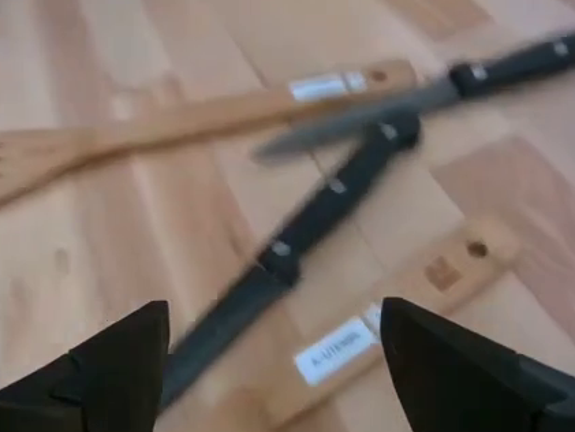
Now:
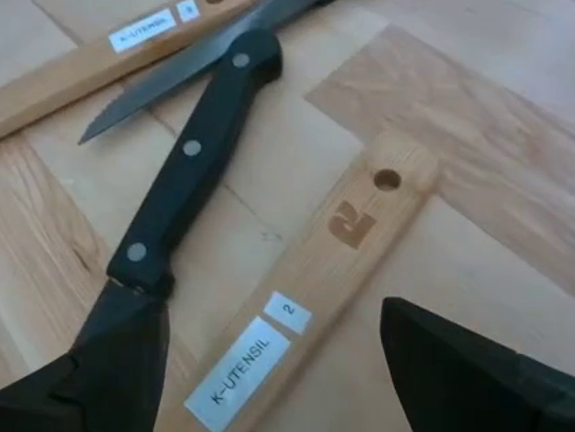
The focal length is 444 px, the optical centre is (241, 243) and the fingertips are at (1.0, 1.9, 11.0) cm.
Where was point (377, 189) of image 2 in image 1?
[468, 254]
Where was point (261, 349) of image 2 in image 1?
[353, 338]
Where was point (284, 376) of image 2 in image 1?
[367, 361]
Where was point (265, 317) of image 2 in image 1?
[361, 318]
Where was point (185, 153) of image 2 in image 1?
[332, 190]
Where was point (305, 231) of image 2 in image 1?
[404, 268]
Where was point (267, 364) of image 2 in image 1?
[355, 349]
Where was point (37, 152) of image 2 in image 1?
[215, 157]
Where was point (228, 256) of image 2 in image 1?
[342, 269]
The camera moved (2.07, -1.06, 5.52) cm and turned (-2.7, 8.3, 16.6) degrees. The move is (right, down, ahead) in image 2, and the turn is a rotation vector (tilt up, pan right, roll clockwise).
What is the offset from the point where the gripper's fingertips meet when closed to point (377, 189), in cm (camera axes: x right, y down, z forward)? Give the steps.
In image 1: (468, 254)
Lens distortion: small
With the camera's turn undone = (468, 254) rotated by (2.7, -8.3, -16.6) degrees = (385, 181)
Parallax in x = 385 − 377 = 8 px, too small to triangulate
Depth by eye ≈ 13.8 cm
Right of the camera = (x − centre x) × depth / focal length = (377 − 241) × 13.8 / 444 = 4.2 cm
Down from the camera = (y − centre y) × depth / focal length = (189 − 243) × 13.8 / 444 = -1.7 cm
From the fingertips = (right, down, depth) − fingertips = (4.2, -1.7, 13.8) − (1.0, 1.9, 11.0) = (3.2, -3.6, 2.8) cm
Between the fingers? no
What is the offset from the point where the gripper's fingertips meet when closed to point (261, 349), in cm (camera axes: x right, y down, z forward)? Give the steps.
In image 1: (353, 338)
Lens distortion: small
With the camera's turn undone = (353, 338) rotated by (2.7, -8.3, -16.6) degrees = (305, 289)
Parallax in y = 289 − 349 = -60 px
Pixels from centre = 289 − 243 = 46 px
Depth = (focal length × move down − pixels from centre × move ahead) / parallax = (444 × (-1.06) − 46 × 5.52) / (-60) = (-470.64 − 253.92) / (-60) = -724.56 / (-60) = 12.1 cm
Right of the camera = (x − centre x) × depth / focal length = (261 − 241) × 12.1 / 444 = 0.5 cm
Down from the camera = (y − centre y) × depth / focal length = (349 − 243) × 12.1 / 444 = 2.9 cm
From the fingertips = (right, down, depth) − fingertips = (0.5, 2.9, 12.1) − (1.0, 1.9, 11.0) = (-0.5, 1.0, 1.1) cm
Between the fingers? maybe
